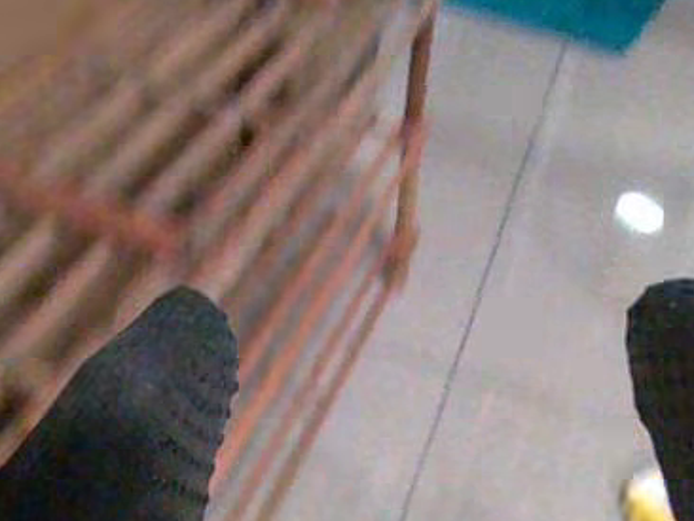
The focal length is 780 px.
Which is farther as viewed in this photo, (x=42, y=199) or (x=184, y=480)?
(x=42, y=199)

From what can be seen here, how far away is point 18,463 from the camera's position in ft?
0.226

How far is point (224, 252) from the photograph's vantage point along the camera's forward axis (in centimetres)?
46.1

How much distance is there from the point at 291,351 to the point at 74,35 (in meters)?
0.344

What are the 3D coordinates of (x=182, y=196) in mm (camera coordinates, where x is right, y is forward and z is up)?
(-115, 540, 45)

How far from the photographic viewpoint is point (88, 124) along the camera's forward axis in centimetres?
54.2

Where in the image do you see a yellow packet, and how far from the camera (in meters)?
[649, 512], 0.775 meters

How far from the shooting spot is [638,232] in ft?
3.479

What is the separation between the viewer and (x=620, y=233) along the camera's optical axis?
1.057 meters

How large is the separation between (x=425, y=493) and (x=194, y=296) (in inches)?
30.24

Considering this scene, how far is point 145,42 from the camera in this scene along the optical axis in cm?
65.2

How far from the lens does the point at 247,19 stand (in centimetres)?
71.4

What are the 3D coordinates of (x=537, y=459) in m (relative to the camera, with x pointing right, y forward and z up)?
(0.211, 0.845, -0.222)

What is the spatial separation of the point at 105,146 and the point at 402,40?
28.0cm

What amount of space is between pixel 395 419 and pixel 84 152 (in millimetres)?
482

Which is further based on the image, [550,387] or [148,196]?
[550,387]

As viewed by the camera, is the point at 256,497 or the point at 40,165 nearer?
the point at 40,165

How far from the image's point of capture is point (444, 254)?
40.34 inches
